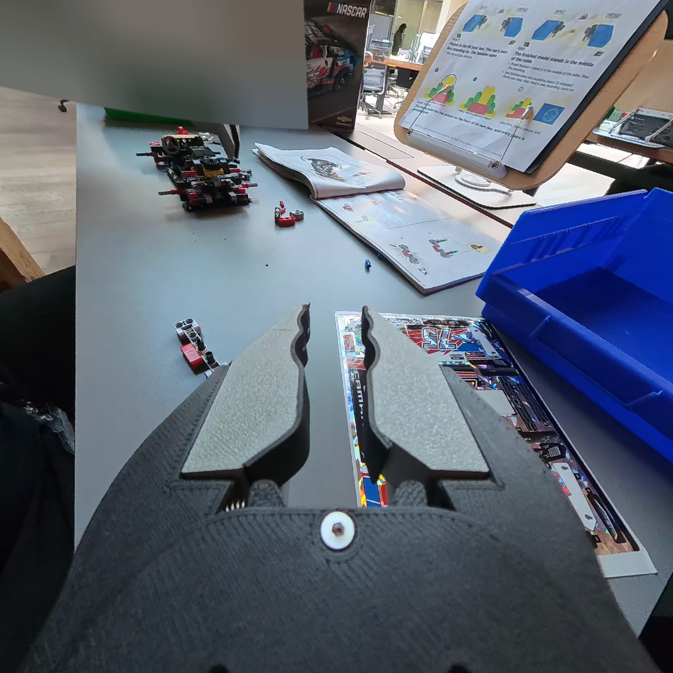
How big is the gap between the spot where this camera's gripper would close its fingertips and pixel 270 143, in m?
0.680

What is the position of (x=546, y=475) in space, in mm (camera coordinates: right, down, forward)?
(47, 31, 63)

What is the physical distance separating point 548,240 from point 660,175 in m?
1.571

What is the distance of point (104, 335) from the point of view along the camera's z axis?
0.220 meters

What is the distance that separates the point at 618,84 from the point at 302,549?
0.620 meters

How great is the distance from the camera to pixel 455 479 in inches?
2.47

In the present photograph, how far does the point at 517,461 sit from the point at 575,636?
0.101ft

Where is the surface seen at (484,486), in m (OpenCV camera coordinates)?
(0.032, 0.032, 0.061)

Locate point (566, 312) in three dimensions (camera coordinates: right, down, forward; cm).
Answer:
(25.4, -2.7, 31.2)

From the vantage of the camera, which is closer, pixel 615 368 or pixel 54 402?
pixel 615 368

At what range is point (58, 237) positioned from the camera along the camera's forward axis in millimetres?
1459

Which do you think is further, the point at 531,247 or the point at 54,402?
the point at 54,402

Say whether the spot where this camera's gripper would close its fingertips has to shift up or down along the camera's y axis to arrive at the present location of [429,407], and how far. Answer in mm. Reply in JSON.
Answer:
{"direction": "down", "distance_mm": 34}

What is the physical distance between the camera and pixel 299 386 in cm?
8.6

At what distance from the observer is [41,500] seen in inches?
9.04

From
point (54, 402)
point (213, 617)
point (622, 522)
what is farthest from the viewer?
point (54, 402)

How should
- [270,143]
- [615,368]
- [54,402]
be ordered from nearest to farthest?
[615,368] → [54,402] → [270,143]

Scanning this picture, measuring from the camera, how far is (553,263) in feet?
1.019

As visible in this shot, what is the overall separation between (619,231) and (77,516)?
0.575m

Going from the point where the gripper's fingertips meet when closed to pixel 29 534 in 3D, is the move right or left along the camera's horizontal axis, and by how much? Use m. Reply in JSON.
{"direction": "left", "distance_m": 0.227}

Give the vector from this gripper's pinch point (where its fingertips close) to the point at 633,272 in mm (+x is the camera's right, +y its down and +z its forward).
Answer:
(390, -69, 217)

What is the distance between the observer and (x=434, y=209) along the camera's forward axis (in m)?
0.472

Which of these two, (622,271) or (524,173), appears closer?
(622,271)

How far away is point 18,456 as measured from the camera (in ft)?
0.802

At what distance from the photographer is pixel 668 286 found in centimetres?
34.8

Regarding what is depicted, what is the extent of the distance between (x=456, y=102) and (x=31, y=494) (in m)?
0.767

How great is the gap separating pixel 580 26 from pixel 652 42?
94 mm
